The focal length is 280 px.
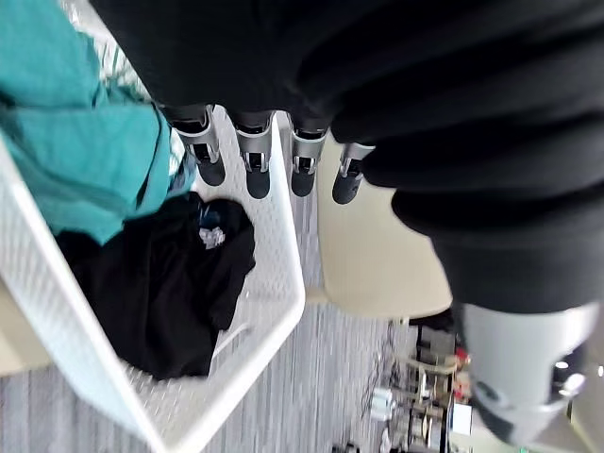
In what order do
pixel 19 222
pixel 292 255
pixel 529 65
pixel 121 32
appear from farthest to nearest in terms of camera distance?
pixel 292 255
pixel 19 222
pixel 121 32
pixel 529 65

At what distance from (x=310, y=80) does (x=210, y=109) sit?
0.251 feet

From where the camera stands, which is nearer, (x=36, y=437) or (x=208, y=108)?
(x=208, y=108)

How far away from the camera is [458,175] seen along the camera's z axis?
5.0cm

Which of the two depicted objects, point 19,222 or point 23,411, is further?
point 23,411

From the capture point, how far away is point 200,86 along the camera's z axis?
0.073 m

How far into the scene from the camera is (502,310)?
7.4 cm

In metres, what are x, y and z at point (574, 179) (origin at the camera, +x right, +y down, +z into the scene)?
(0.043, -0.009, 0.046)

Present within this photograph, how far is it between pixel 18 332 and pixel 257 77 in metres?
0.249

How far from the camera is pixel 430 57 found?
1.67 inches

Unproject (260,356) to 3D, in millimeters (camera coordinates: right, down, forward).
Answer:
(-56, 135, 319)

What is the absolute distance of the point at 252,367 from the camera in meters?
0.307

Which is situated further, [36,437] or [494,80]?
[36,437]

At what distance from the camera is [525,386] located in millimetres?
86

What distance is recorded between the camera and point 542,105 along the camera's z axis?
0.041 m

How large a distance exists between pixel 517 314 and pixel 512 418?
0.054 meters

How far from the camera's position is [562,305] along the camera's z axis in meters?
0.066

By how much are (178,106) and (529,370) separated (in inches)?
5.00

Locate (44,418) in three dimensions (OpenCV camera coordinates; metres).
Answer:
(-0.484, 0.334, 0.512)

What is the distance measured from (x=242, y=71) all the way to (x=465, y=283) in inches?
2.93

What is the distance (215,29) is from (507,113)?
0.053 m

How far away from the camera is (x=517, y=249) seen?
0.058 meters

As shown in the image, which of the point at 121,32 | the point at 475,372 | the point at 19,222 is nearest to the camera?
the point at 121,32
